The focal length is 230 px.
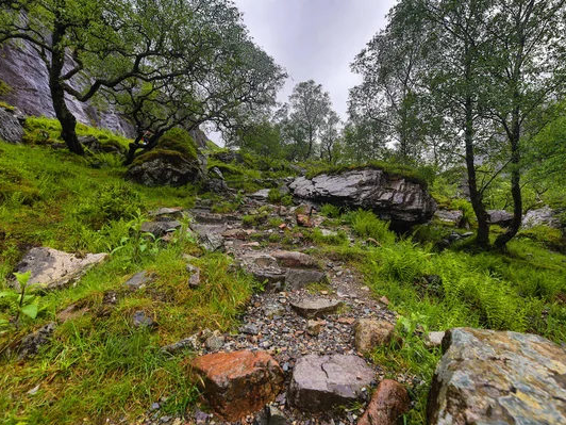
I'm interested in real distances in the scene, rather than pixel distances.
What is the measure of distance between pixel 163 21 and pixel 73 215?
836 cm

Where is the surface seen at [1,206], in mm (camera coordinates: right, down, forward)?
(-6095, -136, 5012)

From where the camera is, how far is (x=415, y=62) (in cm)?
1477

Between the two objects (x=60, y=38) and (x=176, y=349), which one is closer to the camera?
(x=176, y=349)

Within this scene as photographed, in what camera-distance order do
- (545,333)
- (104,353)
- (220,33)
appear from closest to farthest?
(104,353), (545,333), (220,33)

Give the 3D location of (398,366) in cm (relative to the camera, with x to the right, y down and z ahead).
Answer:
(118, 158, 238)

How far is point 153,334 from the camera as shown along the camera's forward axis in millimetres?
2589

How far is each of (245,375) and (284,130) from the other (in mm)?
35752

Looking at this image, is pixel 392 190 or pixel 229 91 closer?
pixel 392 190

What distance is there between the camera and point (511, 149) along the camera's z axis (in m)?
9.74

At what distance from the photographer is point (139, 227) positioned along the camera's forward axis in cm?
500

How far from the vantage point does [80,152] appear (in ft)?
36.9

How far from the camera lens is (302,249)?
6.36m

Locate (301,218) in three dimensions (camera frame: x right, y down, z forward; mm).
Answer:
(687, 243, 8754)

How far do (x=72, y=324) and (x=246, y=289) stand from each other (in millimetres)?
2050

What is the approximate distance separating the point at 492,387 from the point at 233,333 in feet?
7.83

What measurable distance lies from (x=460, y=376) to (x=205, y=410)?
1990 millimetres

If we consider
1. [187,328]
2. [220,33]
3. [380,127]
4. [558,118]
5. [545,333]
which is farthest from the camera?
[380,127]

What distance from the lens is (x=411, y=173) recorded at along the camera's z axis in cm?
1175

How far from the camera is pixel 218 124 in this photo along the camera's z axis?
589 inches

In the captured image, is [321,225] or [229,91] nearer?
[321,225]

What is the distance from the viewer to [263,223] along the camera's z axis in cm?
848

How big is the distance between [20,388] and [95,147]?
15470 mm
